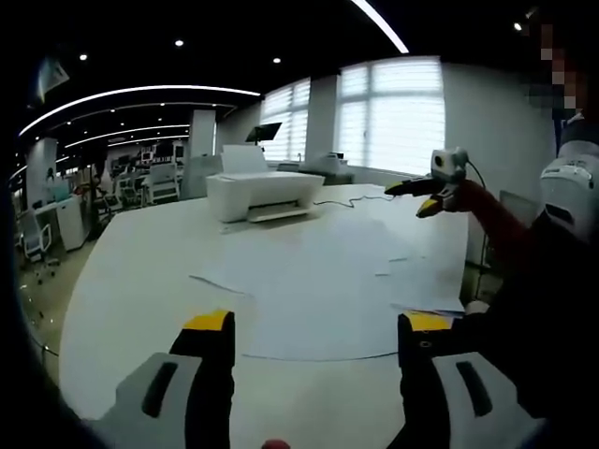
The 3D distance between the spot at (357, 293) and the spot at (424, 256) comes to 10.0 inches.
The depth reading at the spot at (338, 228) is 24.7 inches.
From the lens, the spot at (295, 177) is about 27.2 inches away.
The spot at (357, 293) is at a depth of 12.3 inches.
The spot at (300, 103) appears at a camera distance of 131.1 inches.
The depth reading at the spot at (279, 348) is 7.8 inches.
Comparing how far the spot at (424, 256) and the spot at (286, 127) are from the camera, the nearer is the spot at (424, 256).
